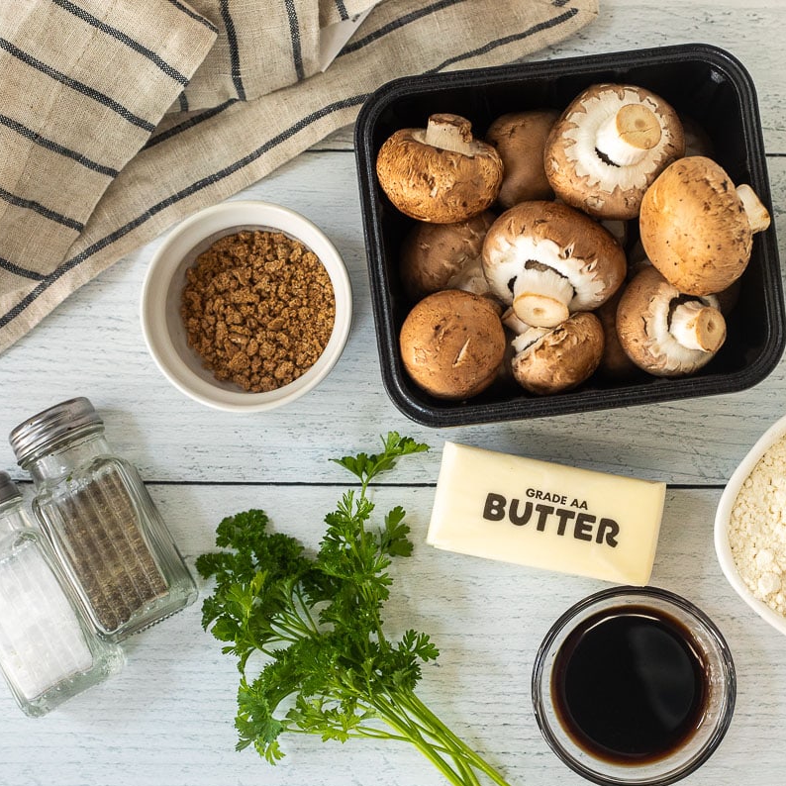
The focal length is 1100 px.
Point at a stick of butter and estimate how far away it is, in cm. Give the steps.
Location: (545, 514)
Opposite edges: (436, 493), (654, 536)
Size in pixels = √((654 − 436)² + (536 − 493)²) = 222 px
Real size ≈ 8.1 cm
Depth = focal length × real size ÷ size in pixels = 1100 × 8.1 ÷ 222 = 40.1 cm
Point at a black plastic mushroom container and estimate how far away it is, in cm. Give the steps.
Location: (555, 87)
Opposite edges: (367, 222), (769, 208)
Size in pixels = √((769 − 367)² + (222 − 208)²) = 402 px
Real size ≈ 13.7 cm
Depth = focal length × real size ÷ size in pixels = 1100 × 13.7 ÷ 402 = 37.5 cm
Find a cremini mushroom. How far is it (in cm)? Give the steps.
Location: (551, 261)
Opposite edges: (483, 247), (624, 277)
Size in pixels = √((624 − 483)² + (277 − 247)²) = 144 px
Real size ≈ 4.8 cm
Depth = focal length × real size ÷ size in pixels = 1100 × 4.8 ÷ 144 = 36.7 cm
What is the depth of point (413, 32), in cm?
41.8
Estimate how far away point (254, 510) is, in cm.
42.4
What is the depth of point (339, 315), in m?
0.406
